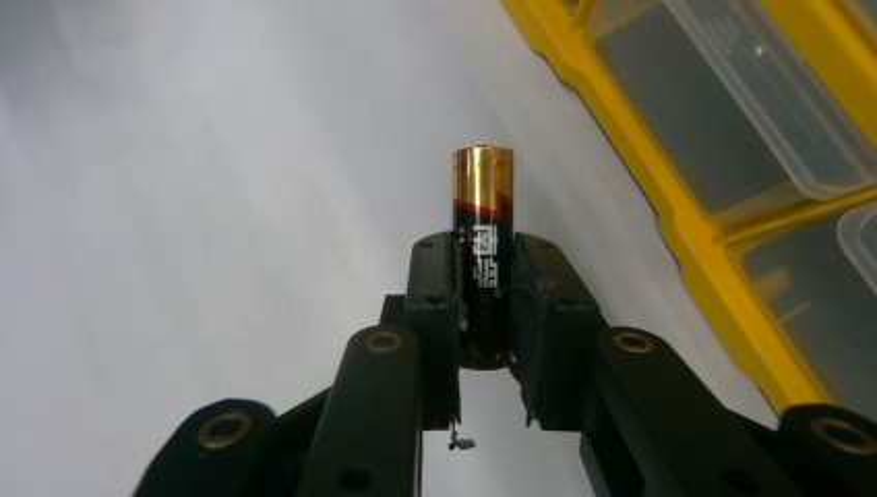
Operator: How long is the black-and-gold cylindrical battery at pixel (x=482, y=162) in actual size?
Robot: Maybe 4.5 cm.
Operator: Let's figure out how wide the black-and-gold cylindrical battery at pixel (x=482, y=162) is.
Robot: About 1.1 cm.
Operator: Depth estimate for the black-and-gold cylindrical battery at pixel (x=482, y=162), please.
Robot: That's 8.6 cm.
